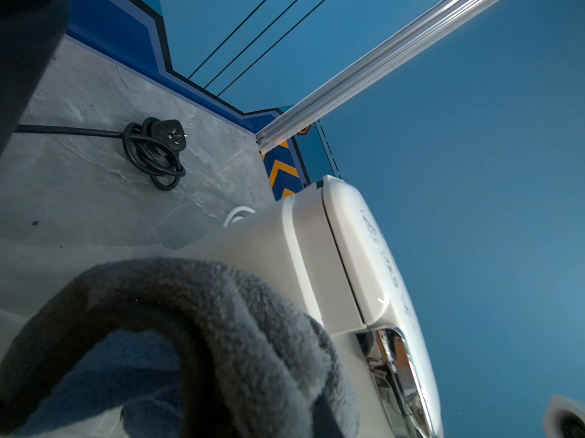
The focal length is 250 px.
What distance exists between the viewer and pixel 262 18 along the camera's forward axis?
1.258ft

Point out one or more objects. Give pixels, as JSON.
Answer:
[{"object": "grey cloth", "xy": [234, 322]}]

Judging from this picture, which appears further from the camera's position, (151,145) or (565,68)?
(565,68)

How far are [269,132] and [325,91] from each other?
0.169m

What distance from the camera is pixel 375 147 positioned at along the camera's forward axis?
567 millimetres

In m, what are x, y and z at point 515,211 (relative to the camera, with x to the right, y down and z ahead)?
(0.409, -0.013, 0.457)

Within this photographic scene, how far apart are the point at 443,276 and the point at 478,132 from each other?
0.899 ft

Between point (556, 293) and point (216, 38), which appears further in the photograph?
point (556, 293)

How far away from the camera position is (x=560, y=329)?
1.404 ft

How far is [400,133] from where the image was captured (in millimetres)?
544

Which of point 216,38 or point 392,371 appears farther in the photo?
point 216,38

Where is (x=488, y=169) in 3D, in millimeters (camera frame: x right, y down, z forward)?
(375, -89, 476)

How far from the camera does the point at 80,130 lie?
0.260 m

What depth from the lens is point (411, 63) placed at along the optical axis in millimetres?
534

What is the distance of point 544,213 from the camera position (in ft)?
1.445

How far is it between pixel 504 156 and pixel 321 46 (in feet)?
1.302

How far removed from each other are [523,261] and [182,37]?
67.6 cm

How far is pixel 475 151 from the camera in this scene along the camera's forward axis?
484mm
